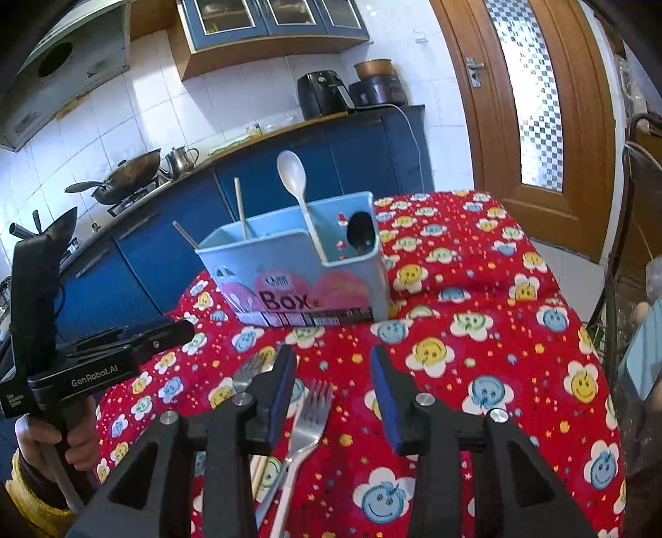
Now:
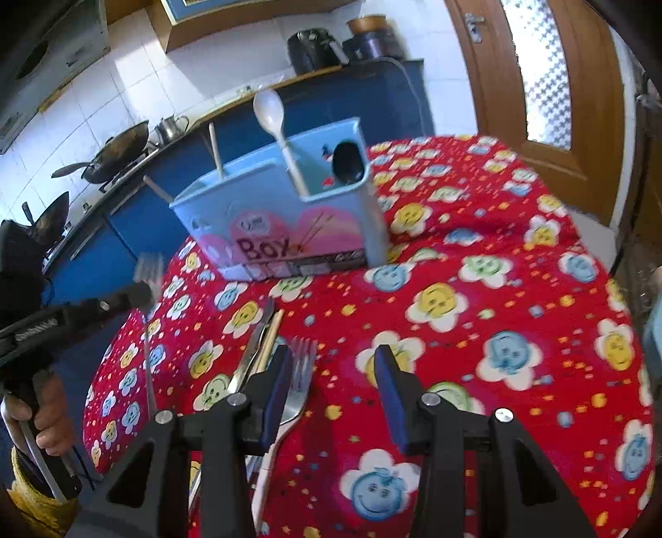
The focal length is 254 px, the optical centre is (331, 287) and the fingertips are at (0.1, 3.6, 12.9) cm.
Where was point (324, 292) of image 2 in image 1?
[335, 342]
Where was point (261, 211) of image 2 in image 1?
[285, 270]
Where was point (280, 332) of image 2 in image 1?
[297, 375]
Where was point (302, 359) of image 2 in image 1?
[319, 398]
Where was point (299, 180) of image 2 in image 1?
[318, 244]
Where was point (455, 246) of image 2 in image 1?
[447, 304]
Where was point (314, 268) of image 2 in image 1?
[326, 320]
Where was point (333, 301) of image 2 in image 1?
[344, 350]
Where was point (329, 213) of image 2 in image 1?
[344, 276]
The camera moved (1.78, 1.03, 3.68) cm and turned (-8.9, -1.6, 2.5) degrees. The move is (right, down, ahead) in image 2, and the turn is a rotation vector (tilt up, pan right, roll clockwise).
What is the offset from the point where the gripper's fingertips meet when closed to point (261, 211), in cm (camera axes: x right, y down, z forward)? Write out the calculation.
Match in image 1: (285, 270)
Lens distortion: too large to triangulate
Estimated depth ≈ 18.3 cm
Right of the camera ≈ -5.4 cm
Down from the camera ≈ -5.8 cm
Offset = (right, down, depth) - fingertips = (-5.4, -5.8, 18.3) - (0.1, 3.6, 12.9) = (-5.5, -9.4, 5.4) cm
Is that point where the fingertips would close? no
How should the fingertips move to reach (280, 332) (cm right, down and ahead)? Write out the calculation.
Match in image 1: (297, 375)
Lens distortion: small
Corrected for the turn = (297, 375) rotated by (8.9, 1.6, -2.5) degrees = (308, 334)
Disparity in x = 308 - 280 = 28 px
Pixels from centre = 308 - 331 = -23 px
Depth = (focal length · move right - pixels from centre · move ahead) / disparity = (254 · 1.78 - (-23) · 3.68) / 28 = (452.12 - (-84.64)) / 28 = 536.76 / 28 = 19.2 cm
Right of the camera ≈ -4.0 cm
Down from the camera ≈ 3.5 cm
Offset = (right, down, depth) - fingertips = (-4.0, 3.5, 19.2) - (0.1, 3.6, 12.9) = (-4.1, -0.1, 6.3) cm
Is that point where the fingertips would close? no
